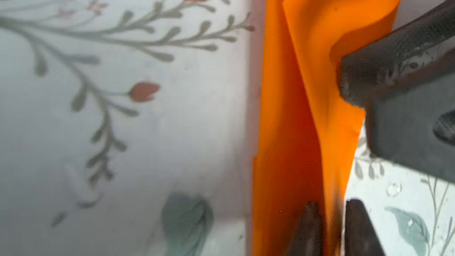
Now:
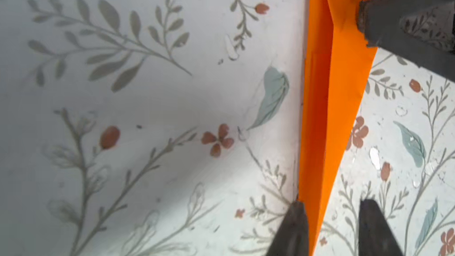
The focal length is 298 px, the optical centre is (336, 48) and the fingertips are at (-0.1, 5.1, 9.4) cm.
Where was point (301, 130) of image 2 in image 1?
out of view
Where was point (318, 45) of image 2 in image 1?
[280, 132]
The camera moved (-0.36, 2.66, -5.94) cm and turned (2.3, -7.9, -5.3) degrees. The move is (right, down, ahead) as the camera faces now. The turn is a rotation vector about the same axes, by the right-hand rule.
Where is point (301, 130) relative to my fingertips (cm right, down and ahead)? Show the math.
Same point in image 1: out of view, so can't triangulate
Depth: about 14.6 cm
Right of the camera: about -1.7 cm
Down from the camera: about 3.8 cm
Offset = (right, down, depth) - fingertips = (-1.7, 3.8, 14.6) - (-0.1, 5.1, 9.4) = (-1.6, -1.3, 5.2) cm
Would closing now pinch that exact spot? no
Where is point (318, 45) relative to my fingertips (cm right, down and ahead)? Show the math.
Same point in image 1: (280, 132)
Lens distortion: small
Without the rotation = (280, 132) rotated by (-2.3, 7.9, 5.3) degrees = (313, 140)
Disparity in y = 140 - 45 = 95 px
Pixels from centre = 140 - 48 = 92 px
Depth = (focal length * move down - pixels from centre * move ahead) / disparity = (298 * 2.66 - 92 * (-5.94)) / 95 = (792.68 - (-546.48)) / 95 = 1339.16 / 95 = 14.1 cm
Right of the camera = (x - centre x) * depth / focal length = (318 - 336) * 14.1 / 298 = -0.9 cm
Down from the camera = (y - centre y) * depth / focal length = (45 - 48) * 14.1 / 298 = -0.1 cm
Offset = (right, down, depth) - fingertips = (-0.9, -0.1, 14.1) - (-0.1, 5.1, 9.4) = (-0.8, -5.2, 4.7) cm
Would closing now pinch that exact spot? no
